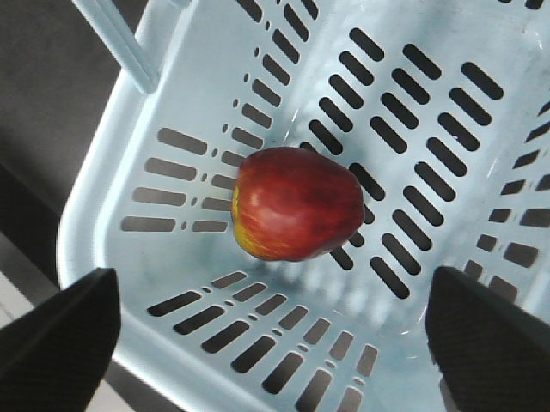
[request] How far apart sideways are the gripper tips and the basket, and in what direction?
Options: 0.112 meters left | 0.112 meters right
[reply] 0.112 meters right
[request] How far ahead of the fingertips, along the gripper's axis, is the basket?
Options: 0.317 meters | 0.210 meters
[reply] 0.210 meters
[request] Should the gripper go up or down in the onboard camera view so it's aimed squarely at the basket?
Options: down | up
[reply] up
